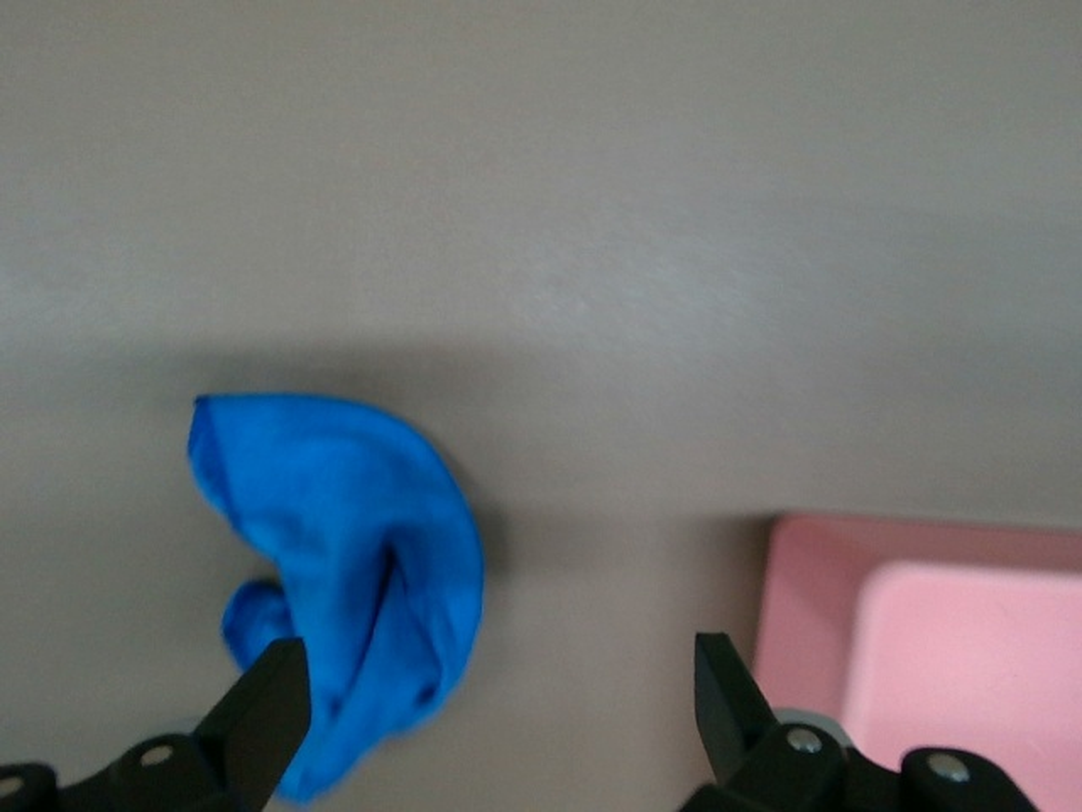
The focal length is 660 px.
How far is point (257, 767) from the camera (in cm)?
12.3
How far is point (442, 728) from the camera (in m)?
0.33
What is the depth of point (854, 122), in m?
0.30
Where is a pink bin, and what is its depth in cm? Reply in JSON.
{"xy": [934, 635], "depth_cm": 28.8}
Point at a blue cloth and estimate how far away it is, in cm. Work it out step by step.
Position in the image: (325, 482)
Edges: (315, 396), (380, 738)
Size in the image = sqrt((380 - 315)^2 + (738 - 396)^2) = 348 px
Actual size: about 15.5 cm
Depth = focal length * actual size / size in the image = 660 * 15.5 / 348 = 29.4 cm
